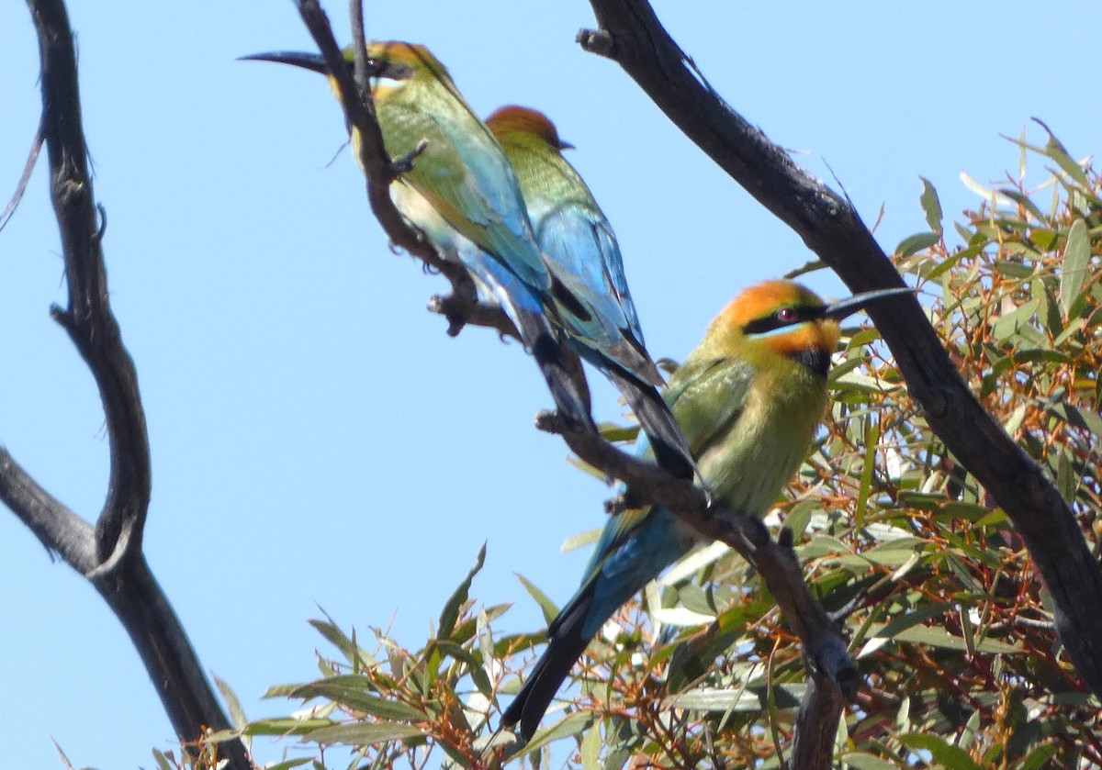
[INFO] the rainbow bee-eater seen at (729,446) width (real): 52 mm
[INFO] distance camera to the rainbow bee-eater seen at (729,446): 699 mm
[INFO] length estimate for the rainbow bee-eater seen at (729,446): 200 mm
